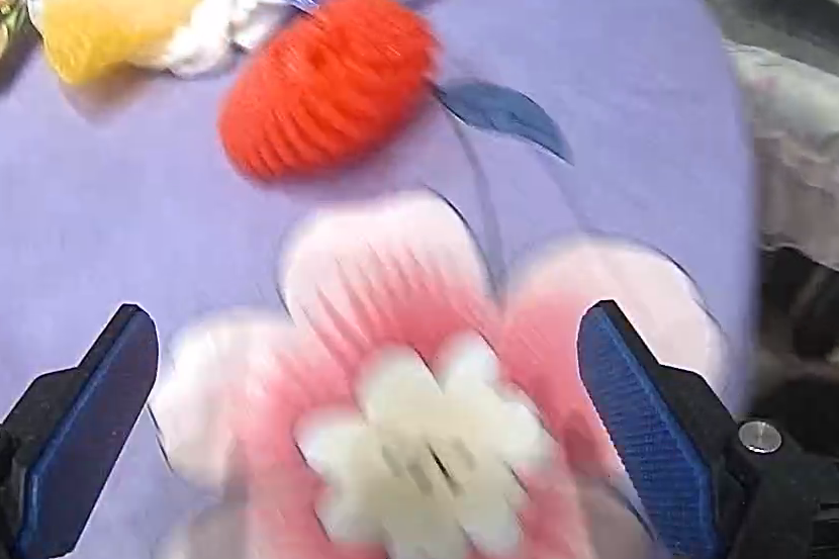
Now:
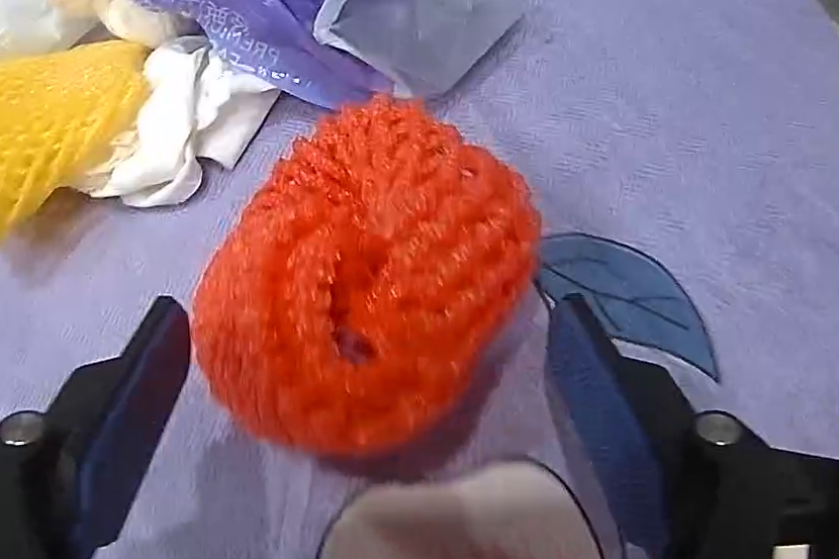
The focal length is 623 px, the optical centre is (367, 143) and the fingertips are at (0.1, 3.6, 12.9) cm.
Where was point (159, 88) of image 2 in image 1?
out of view
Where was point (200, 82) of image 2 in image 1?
out of view
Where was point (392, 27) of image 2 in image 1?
out of view
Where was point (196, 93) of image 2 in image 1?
[234, 2]
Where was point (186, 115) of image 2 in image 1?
[227, 13]
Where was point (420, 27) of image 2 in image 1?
out of view
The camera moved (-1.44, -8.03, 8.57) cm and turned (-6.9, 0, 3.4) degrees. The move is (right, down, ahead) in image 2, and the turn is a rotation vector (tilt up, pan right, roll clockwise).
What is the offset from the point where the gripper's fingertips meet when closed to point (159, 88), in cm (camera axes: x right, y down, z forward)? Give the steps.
Match in image 1: out of view, so can't triangulate
Depth by eye ≈ 18.5 cm
Right of the camera ≈ -6.5 cm
Down from the camera ≈ -1.7 cm
Offset = (right, down, depth) − fingertips = (-6.5, -1.7, 18.5) − (0.1, 3.6, 12.9) = (-6.6, -5.3, 5.6) cm
Between the fingers? no
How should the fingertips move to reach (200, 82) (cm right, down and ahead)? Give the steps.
Match in image 1: out of view, so can't triangulate
Depth by eye ≈ 18.9 cm
Right of the camera = (x − centre x) × depth ÷ focal length = (200 − 367) × 18.9 ÷ 623 = -5.1 cm
Down from the camera = (y − centre y) × depth ÷ focal length = (82 − 143) × 18.9 ÷ 623 = -1.9 cm
Offset = (right, down, depth) − fingertips = (-5.1, -1.9, 18.9) − (0.1, 3.6, 12.9) = (-5.2, -5.5, 6.0) cm
Between the fingers? no
